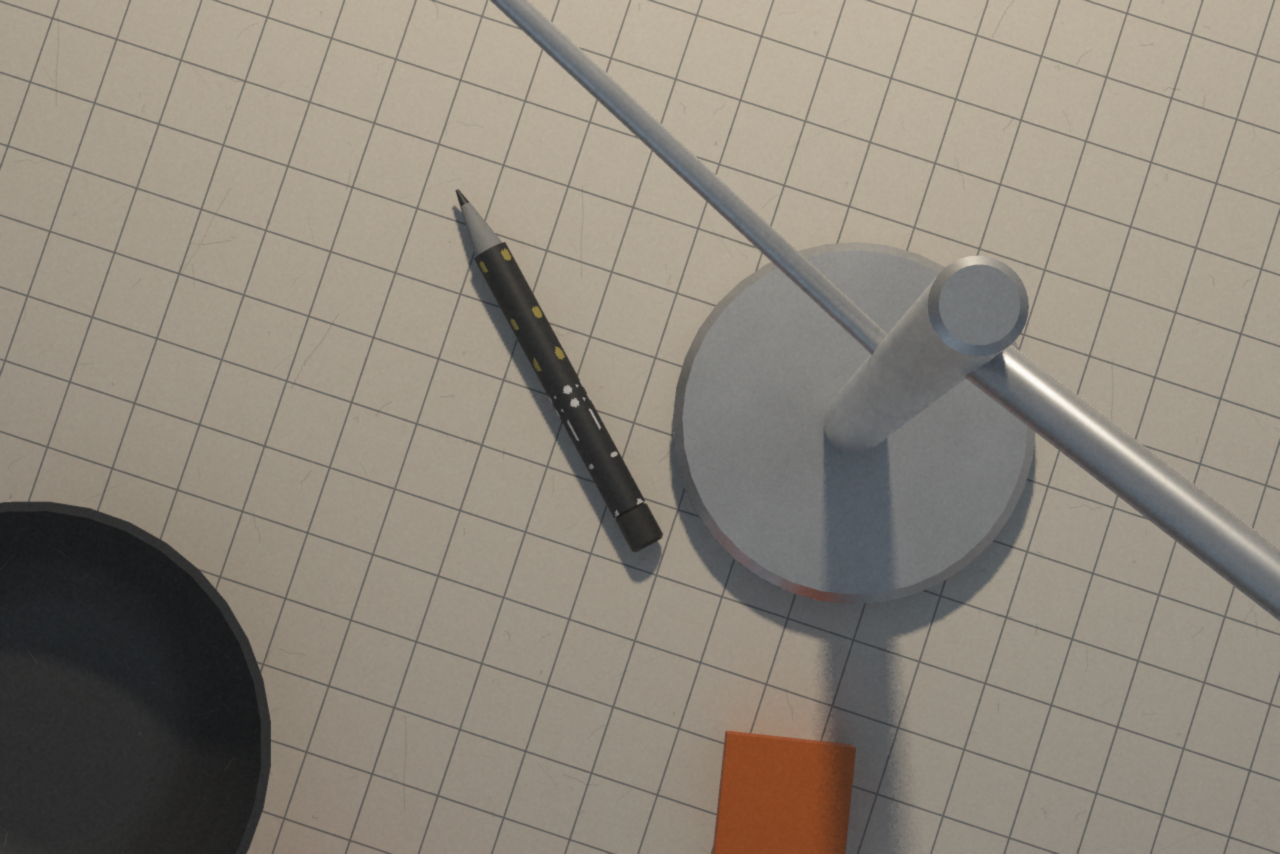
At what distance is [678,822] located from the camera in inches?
32.99

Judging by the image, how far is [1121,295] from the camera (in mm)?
850

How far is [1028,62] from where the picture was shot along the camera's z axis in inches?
33.66

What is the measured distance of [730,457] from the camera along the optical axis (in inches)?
32.76

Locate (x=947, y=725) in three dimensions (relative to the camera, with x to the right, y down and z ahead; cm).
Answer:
(9.8, 9.5, 84.0)

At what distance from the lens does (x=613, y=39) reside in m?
0.856

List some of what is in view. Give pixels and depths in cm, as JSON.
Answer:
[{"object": "marker", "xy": [561, 382], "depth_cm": 83.6}]

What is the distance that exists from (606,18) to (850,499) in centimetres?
17.5

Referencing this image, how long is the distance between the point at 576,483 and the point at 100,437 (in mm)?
153

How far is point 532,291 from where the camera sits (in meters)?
0.850

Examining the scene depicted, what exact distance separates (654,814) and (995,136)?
24.3 centimetres

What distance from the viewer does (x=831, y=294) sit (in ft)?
2.145

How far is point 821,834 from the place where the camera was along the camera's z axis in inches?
32.04

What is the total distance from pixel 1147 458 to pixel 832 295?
5.05 inches

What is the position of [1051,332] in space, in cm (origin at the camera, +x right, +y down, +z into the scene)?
(13.2, -3.0, 84.9)
